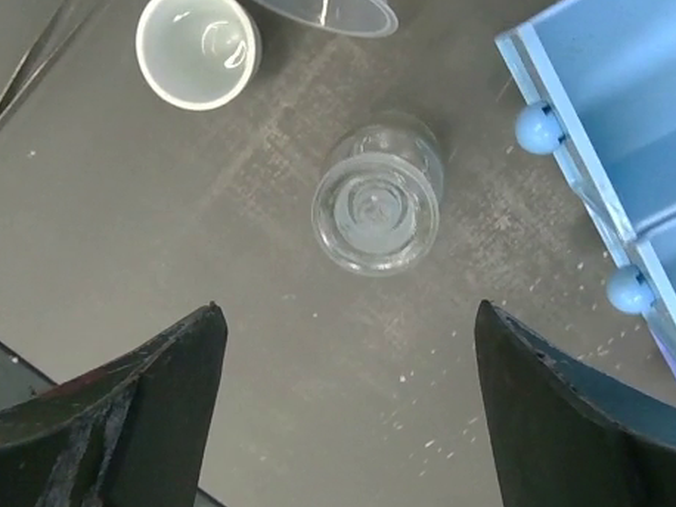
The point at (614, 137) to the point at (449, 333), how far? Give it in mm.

Somewhere around 117 mm.

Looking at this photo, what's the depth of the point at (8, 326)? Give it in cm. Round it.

It's roughly 31 cm from the lens.

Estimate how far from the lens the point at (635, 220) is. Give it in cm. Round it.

Maybe 18 cm.

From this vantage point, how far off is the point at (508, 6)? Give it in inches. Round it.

Depth: 9 in.

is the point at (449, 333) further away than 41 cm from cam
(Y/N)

N.

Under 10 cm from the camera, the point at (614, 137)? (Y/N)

N.

